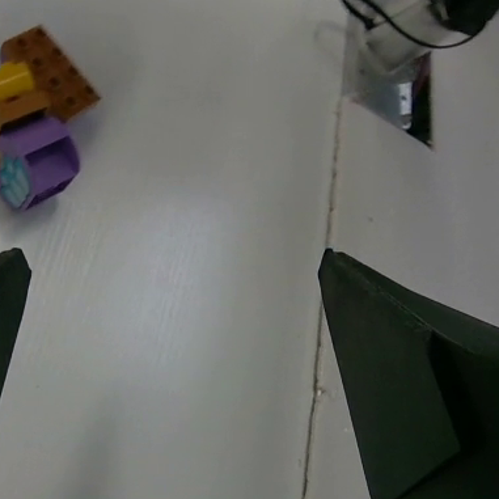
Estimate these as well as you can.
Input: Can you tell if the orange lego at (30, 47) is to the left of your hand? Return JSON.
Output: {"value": true}
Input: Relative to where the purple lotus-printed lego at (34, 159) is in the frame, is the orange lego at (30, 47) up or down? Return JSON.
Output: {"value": "up"}
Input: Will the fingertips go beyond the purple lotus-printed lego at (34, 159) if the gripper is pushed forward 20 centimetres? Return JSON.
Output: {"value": true}
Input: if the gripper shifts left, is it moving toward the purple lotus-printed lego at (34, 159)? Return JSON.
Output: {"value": true}
